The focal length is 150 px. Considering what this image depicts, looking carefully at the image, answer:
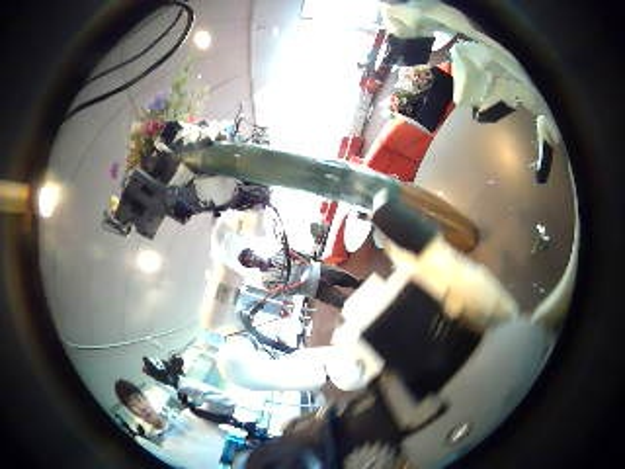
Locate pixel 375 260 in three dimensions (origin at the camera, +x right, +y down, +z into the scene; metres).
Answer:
(0.990, 0.436, 2.015)

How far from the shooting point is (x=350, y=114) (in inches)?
145.20

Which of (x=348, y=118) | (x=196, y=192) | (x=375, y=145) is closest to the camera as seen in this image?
(x=196, y=192)

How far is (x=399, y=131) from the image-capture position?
0.978 meters

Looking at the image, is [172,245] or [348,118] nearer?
[172,245]

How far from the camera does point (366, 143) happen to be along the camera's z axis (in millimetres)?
3551

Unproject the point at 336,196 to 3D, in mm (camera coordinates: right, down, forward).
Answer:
(24, -29, 122)

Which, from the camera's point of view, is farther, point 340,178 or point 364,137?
point 364,137

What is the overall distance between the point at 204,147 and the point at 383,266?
2076 mm

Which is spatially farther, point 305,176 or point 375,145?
point 375,145

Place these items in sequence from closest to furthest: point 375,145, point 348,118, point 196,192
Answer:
point 196,192 → point 375,145 → point 348,118

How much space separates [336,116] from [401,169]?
3.691 meters

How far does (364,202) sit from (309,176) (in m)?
0.050

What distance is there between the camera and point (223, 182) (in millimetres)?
150

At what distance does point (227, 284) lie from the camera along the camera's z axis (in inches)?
13.05

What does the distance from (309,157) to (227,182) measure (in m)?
0.102

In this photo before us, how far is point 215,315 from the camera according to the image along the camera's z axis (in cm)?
28.5

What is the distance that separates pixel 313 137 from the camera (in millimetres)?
4220

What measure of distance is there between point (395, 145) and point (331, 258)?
7.330ft

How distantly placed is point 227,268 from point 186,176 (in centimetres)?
26.2

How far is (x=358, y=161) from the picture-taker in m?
2.243

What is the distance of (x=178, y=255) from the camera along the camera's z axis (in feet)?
5.406

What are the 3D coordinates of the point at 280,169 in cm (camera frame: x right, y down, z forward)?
(-2.3, -5.2, 11.8)
